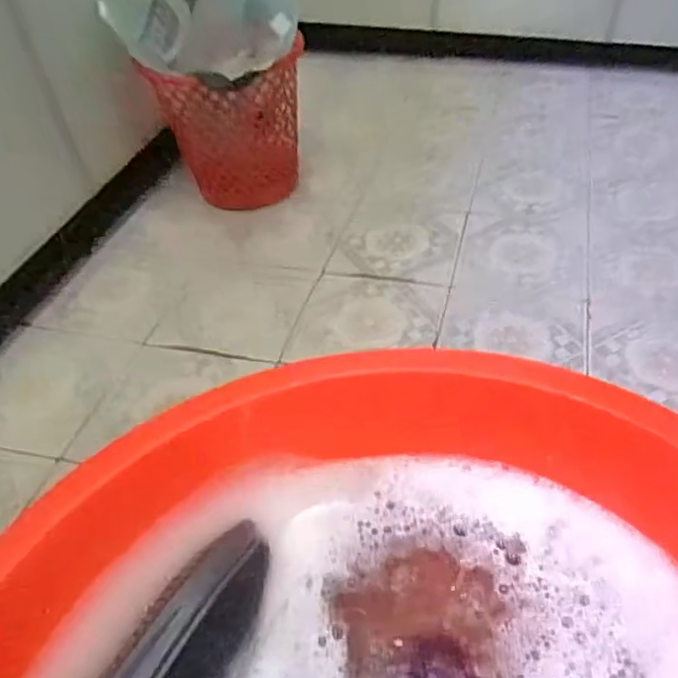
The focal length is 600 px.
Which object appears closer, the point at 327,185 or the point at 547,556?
the point at 547,556

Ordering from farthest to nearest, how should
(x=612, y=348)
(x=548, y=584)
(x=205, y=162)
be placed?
(x=205, y=162) > (x=612, y=348) > (x=548, y=584)

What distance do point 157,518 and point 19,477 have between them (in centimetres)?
28.9

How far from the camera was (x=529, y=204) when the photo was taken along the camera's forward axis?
105.8 centimetres

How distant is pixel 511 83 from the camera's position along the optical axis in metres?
1.39

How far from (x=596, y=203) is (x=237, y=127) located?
62.2 centimetres

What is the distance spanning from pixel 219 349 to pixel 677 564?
1.999 ft

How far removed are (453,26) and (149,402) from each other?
113.6cm

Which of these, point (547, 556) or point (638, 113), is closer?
point (547, 556)

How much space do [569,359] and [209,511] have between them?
494 millimetres

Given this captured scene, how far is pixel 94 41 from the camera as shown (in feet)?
3.07

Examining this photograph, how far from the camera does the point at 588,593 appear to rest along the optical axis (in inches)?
19.35

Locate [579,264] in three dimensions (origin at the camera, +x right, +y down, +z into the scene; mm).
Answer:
(380, -116, 924)

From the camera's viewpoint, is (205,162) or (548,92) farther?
(548,92)

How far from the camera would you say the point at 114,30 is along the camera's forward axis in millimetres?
954

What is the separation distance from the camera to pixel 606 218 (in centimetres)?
101.5

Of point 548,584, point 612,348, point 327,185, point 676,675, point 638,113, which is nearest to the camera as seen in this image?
point 676,675

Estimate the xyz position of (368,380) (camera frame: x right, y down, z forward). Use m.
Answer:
(0.030, 0.041, 0.582)

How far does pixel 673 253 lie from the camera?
917 millimetres

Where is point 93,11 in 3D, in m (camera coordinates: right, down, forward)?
(-0.341, -0.457, 0.919)

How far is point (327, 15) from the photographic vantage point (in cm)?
136.1

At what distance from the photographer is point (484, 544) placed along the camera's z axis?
21.27 inches

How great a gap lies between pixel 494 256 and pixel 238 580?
0.66 m
